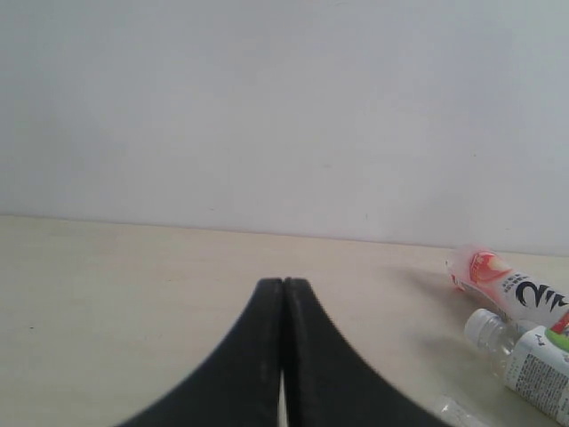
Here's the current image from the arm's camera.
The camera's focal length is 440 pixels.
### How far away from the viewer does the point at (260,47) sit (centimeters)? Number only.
59.9

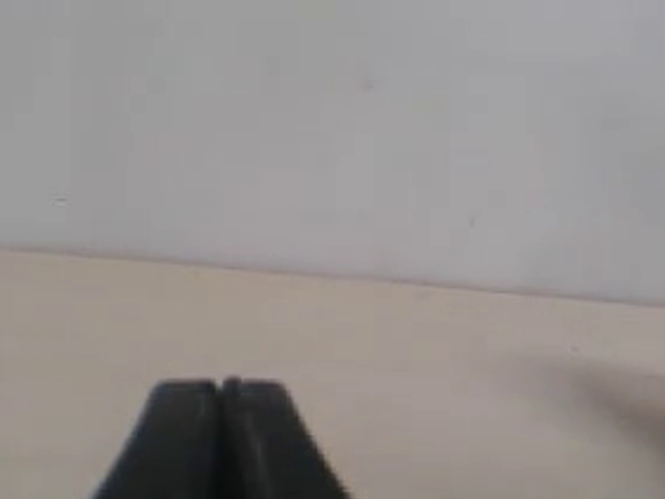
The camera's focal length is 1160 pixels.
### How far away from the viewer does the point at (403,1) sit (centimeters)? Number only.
64.9

